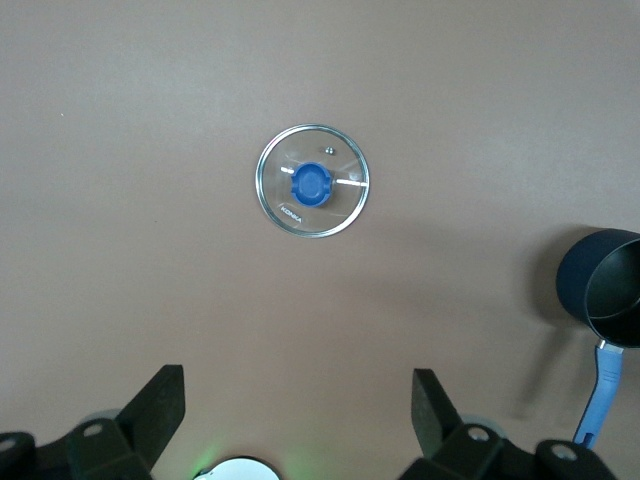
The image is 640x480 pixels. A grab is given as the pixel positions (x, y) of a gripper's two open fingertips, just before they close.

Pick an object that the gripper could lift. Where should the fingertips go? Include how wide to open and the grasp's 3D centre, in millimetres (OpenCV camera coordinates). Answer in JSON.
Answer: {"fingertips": [[289, 167], [334, 201]], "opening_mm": 81, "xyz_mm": [-16, -87, 566]}

